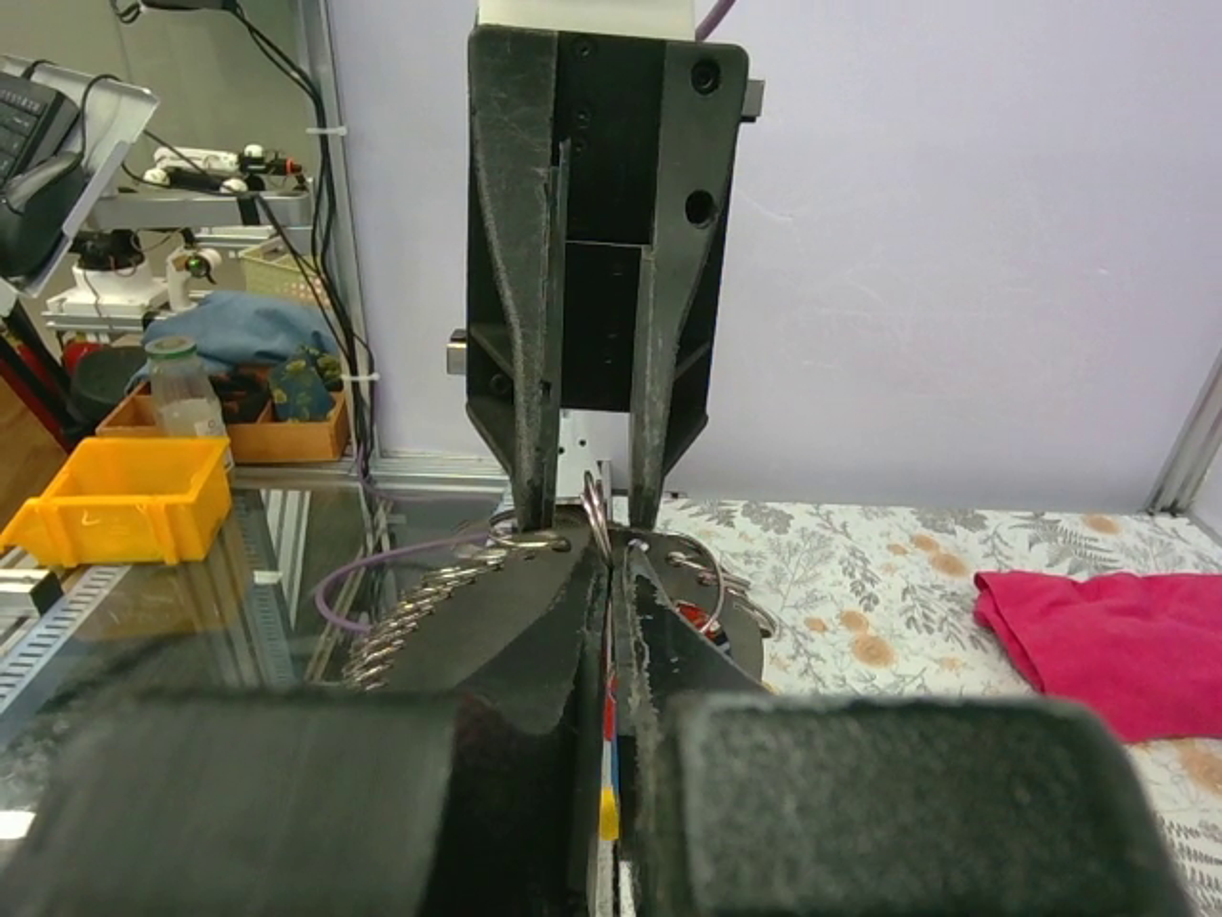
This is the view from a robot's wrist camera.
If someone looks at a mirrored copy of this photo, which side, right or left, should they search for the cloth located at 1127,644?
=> left
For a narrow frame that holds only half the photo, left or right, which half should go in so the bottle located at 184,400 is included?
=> left
